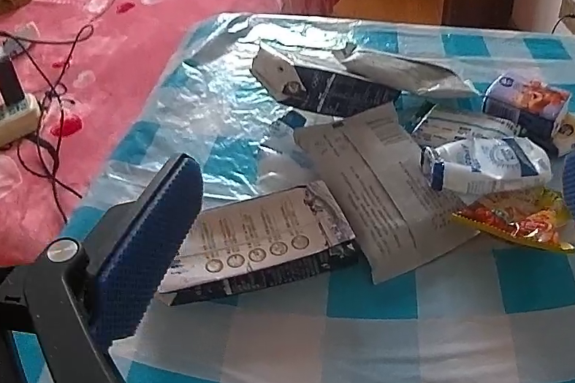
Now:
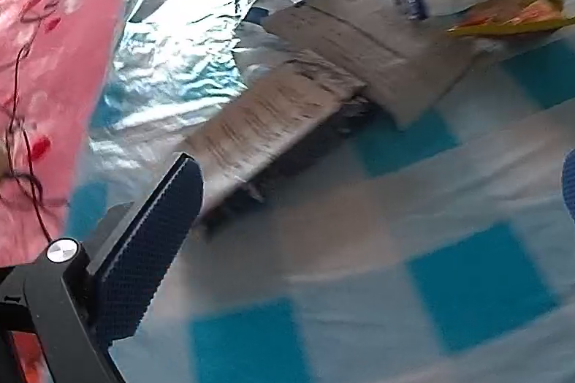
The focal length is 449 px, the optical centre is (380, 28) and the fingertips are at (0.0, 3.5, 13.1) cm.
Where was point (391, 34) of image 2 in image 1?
[402, 193]
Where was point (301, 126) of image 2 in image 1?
[286, 254]
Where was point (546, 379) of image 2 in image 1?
out of view
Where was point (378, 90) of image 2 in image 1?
[367, 244]
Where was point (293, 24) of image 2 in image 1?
[320, 147]
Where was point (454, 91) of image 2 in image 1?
[439, 263]
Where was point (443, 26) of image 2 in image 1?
[451, 204]
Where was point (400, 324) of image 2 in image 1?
out of view
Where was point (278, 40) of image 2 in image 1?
[302, 154]
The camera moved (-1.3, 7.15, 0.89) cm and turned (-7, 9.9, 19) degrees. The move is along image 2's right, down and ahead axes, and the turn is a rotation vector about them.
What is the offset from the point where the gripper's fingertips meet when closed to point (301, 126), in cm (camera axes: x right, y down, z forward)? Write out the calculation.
Match in image 1: (286, 254)
Lens distortion: too large to triangulate
Depth by eye ~ 24.3 cm
Right of the camera ~ -4.4 cm
Down from the camera ~ 5.5 cm
From the fingertips = (right, down, depth) - fingertips = (-4.4, 5.5, 24.3) - (0.0, 3.5, 13.1) = (-4.4, 2.0, 11.2) cm
Between the fingers? no
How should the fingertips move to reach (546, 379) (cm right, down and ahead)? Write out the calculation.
Match in image 1: out of view, so can't triangulate
Depth by eye ~ 13.1 cm
Right of the camera ~ 6.7 cm
Down from the camera ~ 14.3 cm
From the fingertips = (right, down, depth) - fingertips = (6.7, 14.3, 13.1) - (0.0, 3.5, 13.1) = (6.7, 10.8, 0.0) cm
Between the fingers? no
